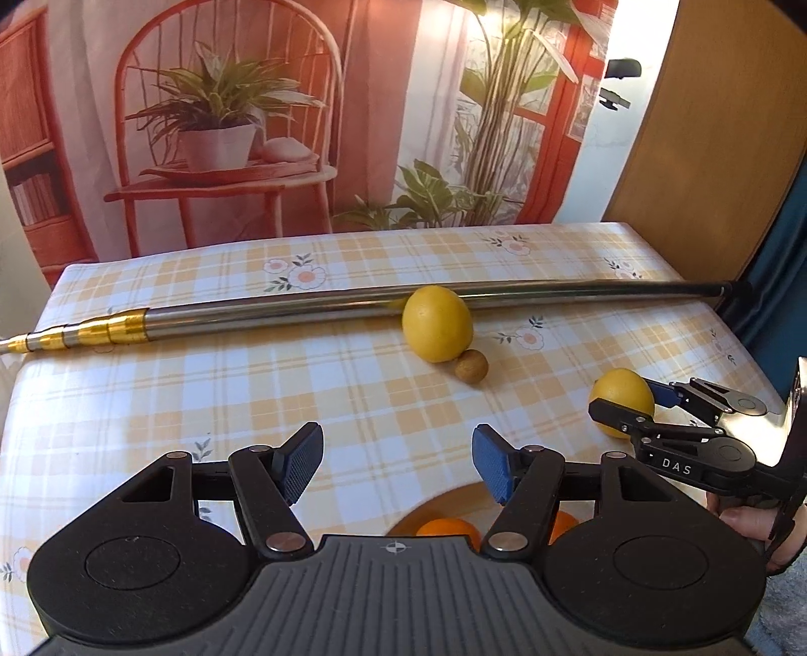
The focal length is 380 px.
When resizing the outline of the lemon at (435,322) to match the small brown fruit at (472,365), would a scale factor above 1 be an error?
Answer:
yes
If a claw at its widest opening fit the lemon with no room to spare, could it pick up the small brown fruit at (472,365)?
Answer:
yes
